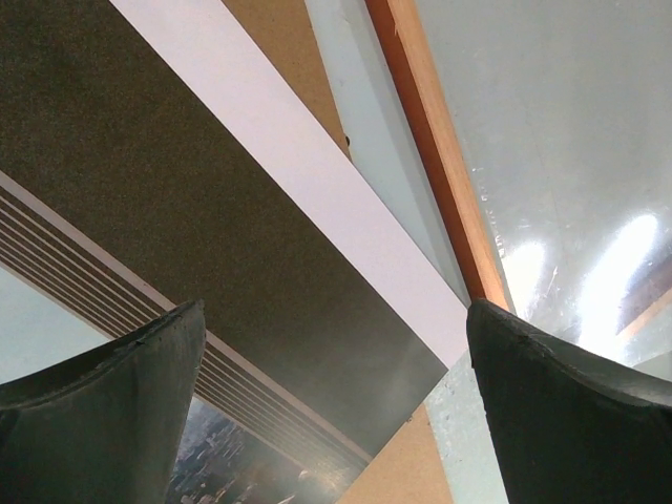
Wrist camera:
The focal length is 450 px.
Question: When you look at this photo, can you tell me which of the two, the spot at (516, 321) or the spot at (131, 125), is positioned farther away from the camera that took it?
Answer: In terms of distance to the camera, between the spot at (516, 321) and the spot at (131, 125) the larger belongs to the spot at (131, 125).

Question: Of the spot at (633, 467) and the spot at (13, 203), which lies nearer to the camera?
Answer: Comparing how far the spot at (633, 467) and the spot at (13, 203) are from the camera, the nearer is the spot at (633, 467).

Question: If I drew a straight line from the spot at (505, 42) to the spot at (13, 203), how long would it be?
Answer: Taking depth into account, the spot at (505, 42) and the spot at (13, 203) are 263 mm apart.

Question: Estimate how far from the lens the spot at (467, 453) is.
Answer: The spot at (467, 453) appears at a camera distance of 341 mm.

